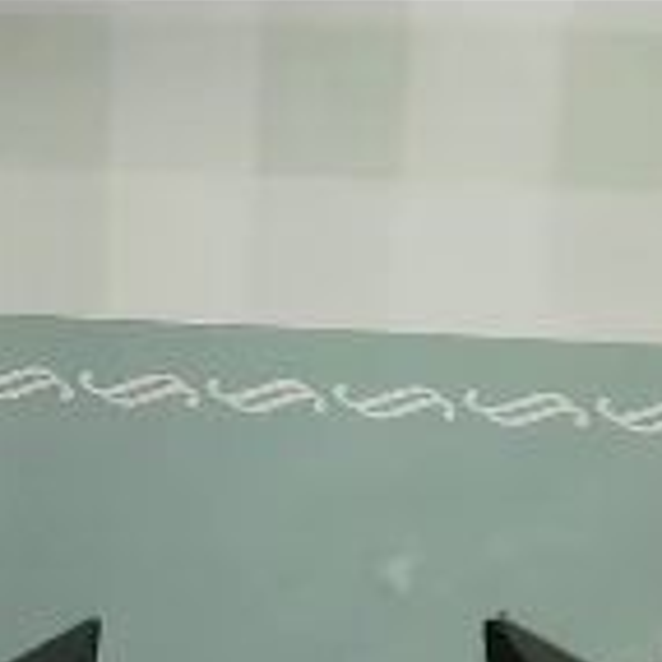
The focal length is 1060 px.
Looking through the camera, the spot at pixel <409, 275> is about 30.2 centimetres away.
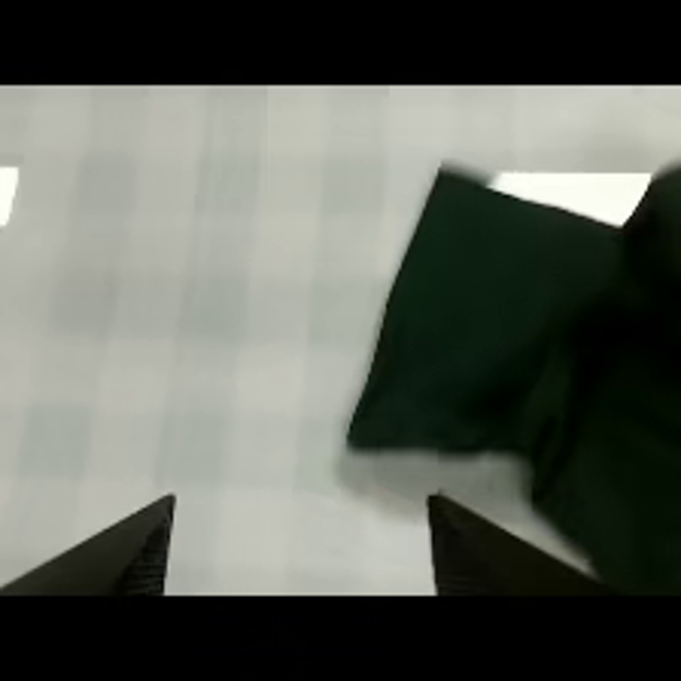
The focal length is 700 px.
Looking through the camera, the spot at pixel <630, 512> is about 35.7 centimetres away.
